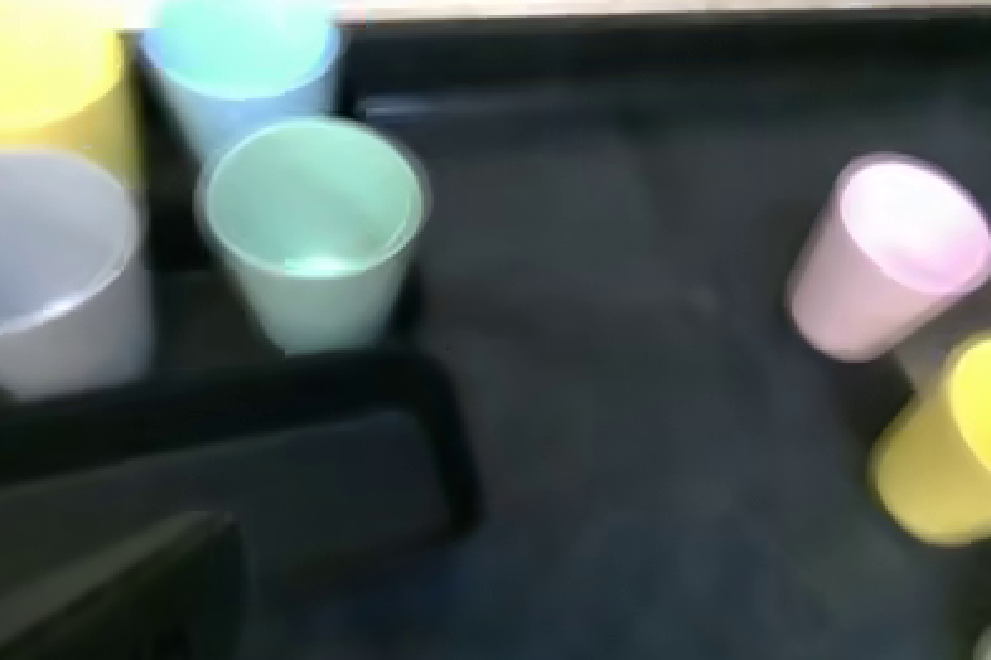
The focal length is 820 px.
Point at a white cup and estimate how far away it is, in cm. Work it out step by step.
Position in the image: (11, 270)
Edges: (15, 152), (15, 394)
Span in the image = 394 - 152 = 242 px
Actual span: about 8.6 cm
Distance = focal length * actual span / span in the image = 820 * 8.6 / 242 = 29.1 cm
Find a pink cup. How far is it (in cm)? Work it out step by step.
Position in the image: (878, 217)
Edges: (789, 312), (965, 189)
Span in the image = sqrt((965 - 789)^2 + (312 - 189)^2) = 215 px
Actual span: about 10.9 cm
Distance = focal length * actual span / span in the image = 820 * 10.9 / 215 = 41.6 cm
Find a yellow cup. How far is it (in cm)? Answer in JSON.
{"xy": [956, 474], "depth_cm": 34.5}
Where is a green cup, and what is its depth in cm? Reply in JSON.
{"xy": [313, 190], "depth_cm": 34.9}
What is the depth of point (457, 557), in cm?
34.6
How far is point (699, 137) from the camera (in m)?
0.542
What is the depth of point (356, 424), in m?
0.360
